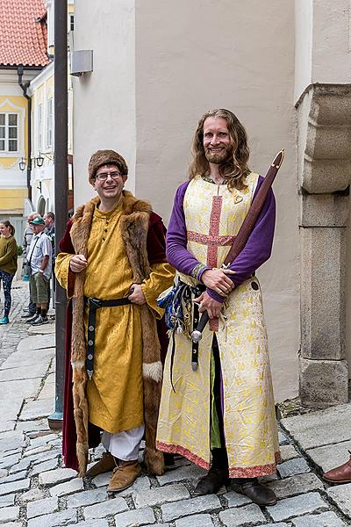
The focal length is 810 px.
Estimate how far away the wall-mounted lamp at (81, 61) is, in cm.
568.0
